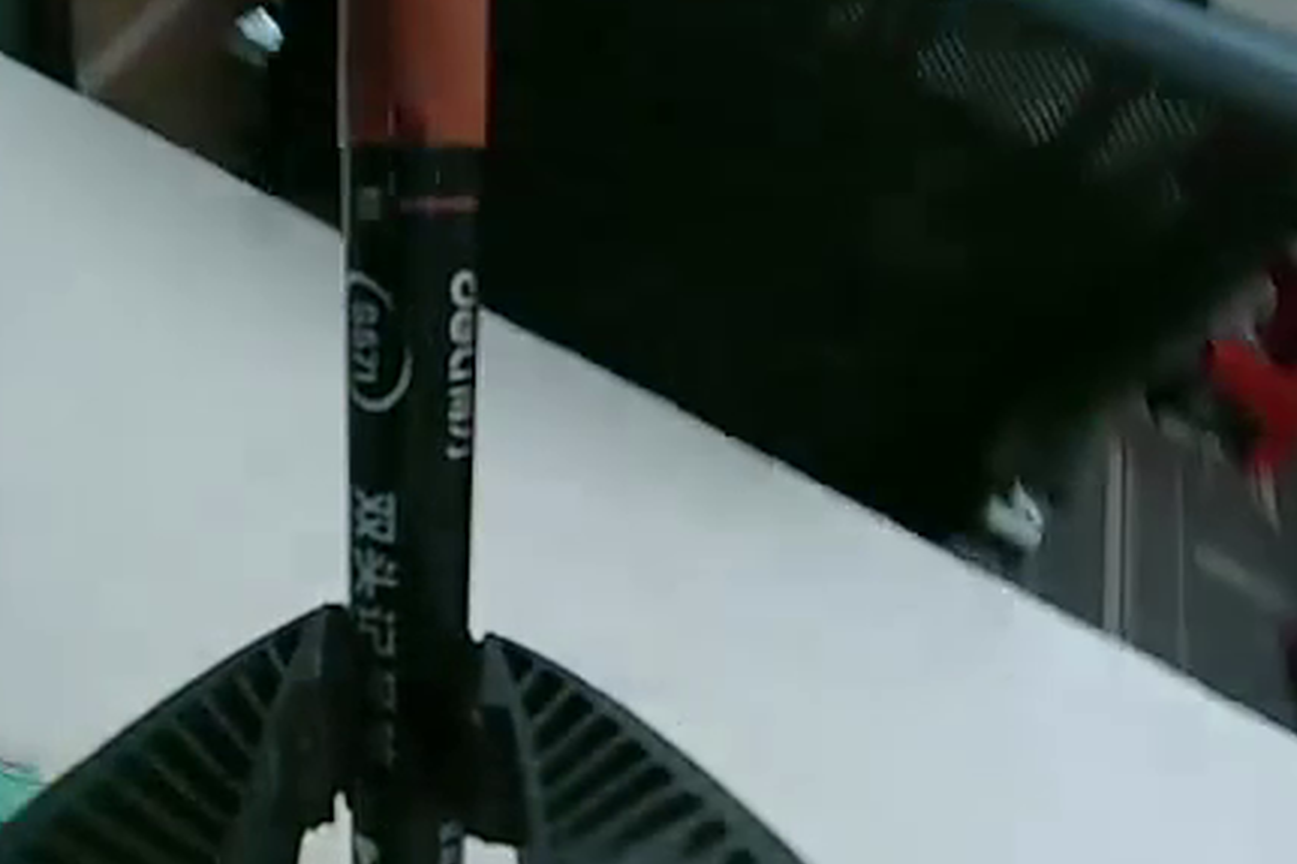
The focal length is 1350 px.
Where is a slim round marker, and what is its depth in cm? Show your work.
Pixel: (413, 167)
Edge pixels: (347, 436), (473, 436)
Apparent size = 473 − 347 = 126 px
True size ≈ 1.2 cm
Distance from the camera = focal length × true size ÷ apparent size = 1350 × 1.2 ÷ 126 = 12.9 cm
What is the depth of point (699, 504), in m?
0.47
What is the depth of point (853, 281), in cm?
61.1
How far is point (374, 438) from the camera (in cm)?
12.8
